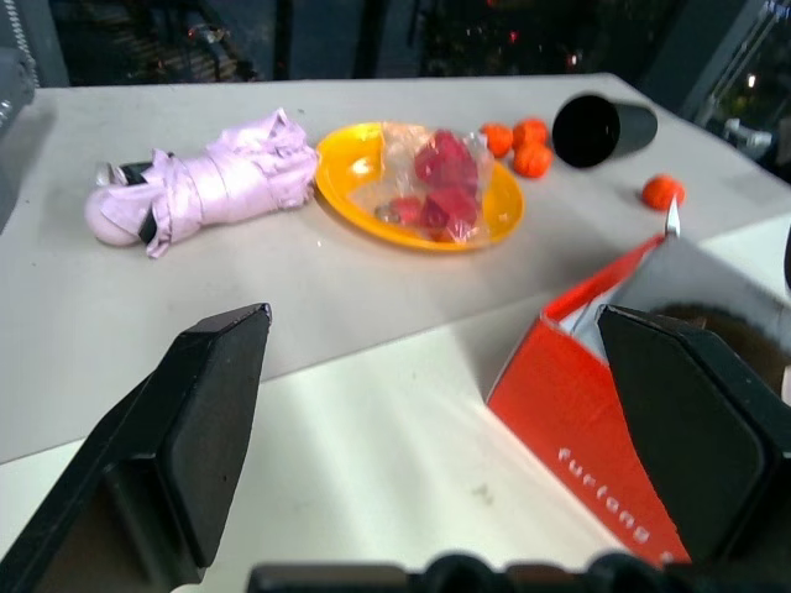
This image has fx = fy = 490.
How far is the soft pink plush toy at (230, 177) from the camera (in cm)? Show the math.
Physical size ≈ 16.5 cm
Endpoints: (90, 228), (312, 148)
Apparent size = √((312 − 90)² + (228 − 148)²) = 236 px
Depth = focal length × physical size / apparent size = 490 × 16.5 / 236 = 34.3 cm
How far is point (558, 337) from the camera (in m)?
0.236
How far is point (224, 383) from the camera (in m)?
0.076
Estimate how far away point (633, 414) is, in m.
0.089
